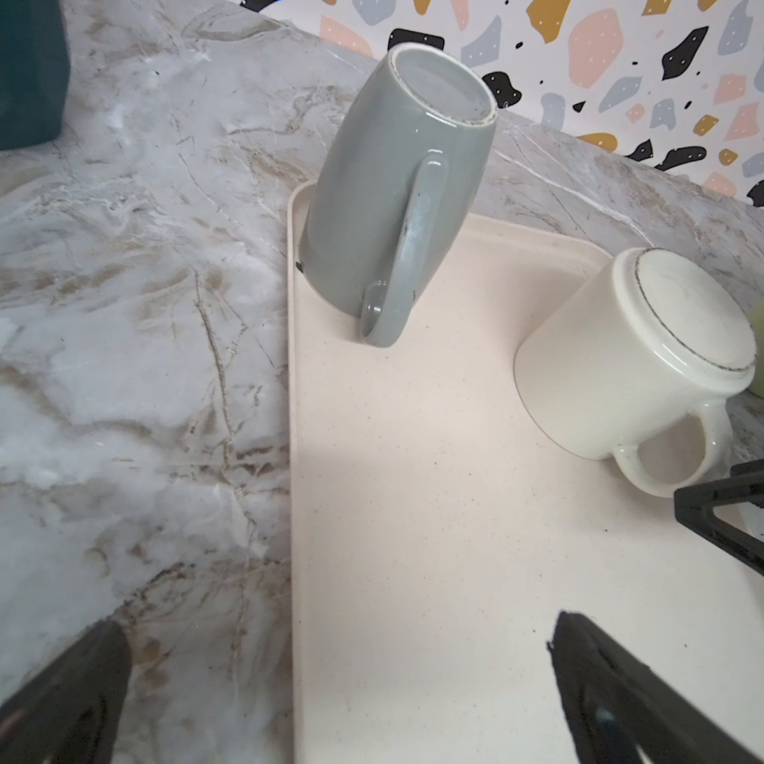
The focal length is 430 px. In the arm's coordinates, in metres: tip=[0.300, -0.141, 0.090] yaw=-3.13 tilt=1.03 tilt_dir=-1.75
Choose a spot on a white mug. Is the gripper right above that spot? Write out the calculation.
White mug: at (642, 354)
Spot straight below the gripper: (278, 652)
Error right in the image ~ 0.144 m
Error up in the image ~ 0.110 m
Image right, in the arm's axes = (cos(yaw), sin(yaw)) = (cos(-3.13), sin(-3.13)) = (-1.000, -0.012)
Image up, in the arm's axes = (-sin(yaw), cos(yaw)) = (0.012, -1.000)
Move = error right * image right + error up * image up = 0.144 * (-1.000, -0.012) + 0.110 * (0.012, -1.000) = (-0.143, -0.112) m
Target = tip + move = (0.300, -0.141) + (-0.143, -0.112) = (0.157, -0.253) m
Length of the move = sqrt((-0.143)**2 + (-0.112)**2) = 0.182 m
Lined up (within 0.02 m)? 0.182 >= 0.02, so no
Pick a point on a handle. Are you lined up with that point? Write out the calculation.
Handle: at (391, 293)
Spot straight below the gripper: (278, 652)
Error right in the image ~ 0.031 m
Error up in the image ~ 0.130 m
Image right, in the arm's axes = (cos(yaw), sin(yaw)) = (cos(-3.13), sin(-3.13)) = (-1.000, -0.012)
Image up, in the arm's axes = (-sin(yaw), cos(yaw)) = (0.012, -1.000)
Move = error right * image right + error up * image up = 0.031 * (-1.000, -0.012) + 0.130 * (0.012, -1.000) = (-0.029, -0.130) m
Target = tip + move = (0.300, -0.141) + (-0.029, -0.130) = (0.271, -0.271) m
Length of the move = sqrt((-0.029)**2 + (-0.130)**2) = 0.133 m
Lined up (within 0.02 m)? 0.133 >= 0.02, so no
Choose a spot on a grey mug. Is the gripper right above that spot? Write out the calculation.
Grey mug: at (404, 165)
Spot straight below the gripper: (278, 652)
Error right in the image ~ 0.023 m
Error up in the image ~ 0.164 m
Image right, in the arm's axes = (cos(yaw), sin(yaw)) = (cos(-3.13), sin(-3.13)) = (-1.000, -0.012)
Image up, in the arm's axes = (-sin(yaw), cos(yaw)) = (0.012, -1.000)
Move = error right * image right + error up * image up = 0.023 * (-1.000, -0.012) + 0.164 * (0.012, -1.000) = (-0.021, -0.164) m
Target = tip + move = (0.300, -0.141) + (-0.021, -0.164) = (0.279, -0.305) m
Length of the move = sqrt((-0.021)**2 + (-0.164)**2) = 0.165 m
Lined up (within 0.02 m)? 0.165 >= 0.02, so no
